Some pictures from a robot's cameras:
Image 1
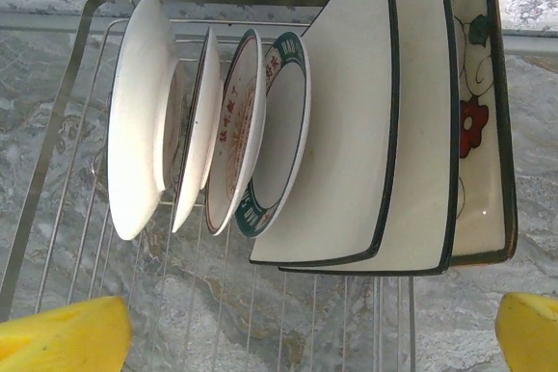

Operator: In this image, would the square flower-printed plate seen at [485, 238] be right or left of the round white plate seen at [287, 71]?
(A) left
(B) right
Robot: B
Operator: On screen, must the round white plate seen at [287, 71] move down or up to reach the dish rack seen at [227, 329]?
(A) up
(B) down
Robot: B
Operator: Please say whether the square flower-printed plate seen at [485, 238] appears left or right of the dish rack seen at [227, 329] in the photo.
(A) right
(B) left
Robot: A
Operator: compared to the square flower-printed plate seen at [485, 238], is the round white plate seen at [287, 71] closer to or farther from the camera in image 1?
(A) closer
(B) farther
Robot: B
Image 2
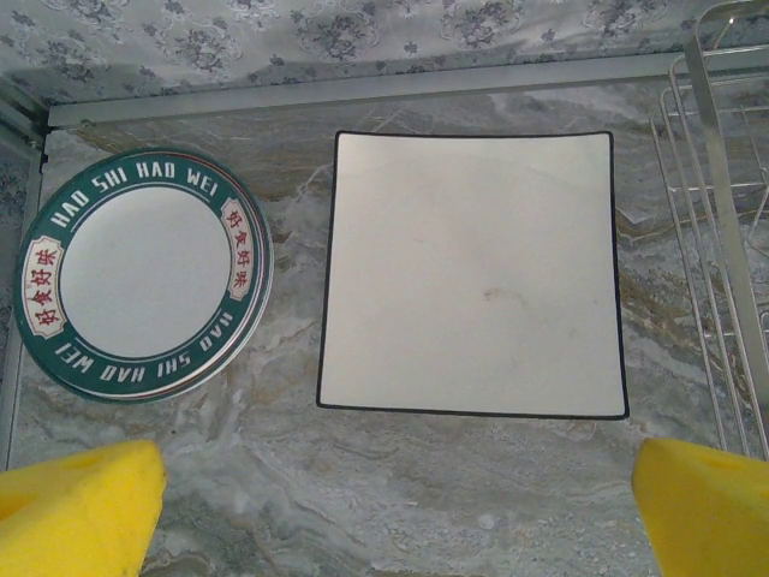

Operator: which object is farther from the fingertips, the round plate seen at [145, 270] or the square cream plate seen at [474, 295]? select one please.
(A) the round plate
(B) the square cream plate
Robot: A
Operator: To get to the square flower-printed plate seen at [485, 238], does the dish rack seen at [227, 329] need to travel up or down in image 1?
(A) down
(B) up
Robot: B
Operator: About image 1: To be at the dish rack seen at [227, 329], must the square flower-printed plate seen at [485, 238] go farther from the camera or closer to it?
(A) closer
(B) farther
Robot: B
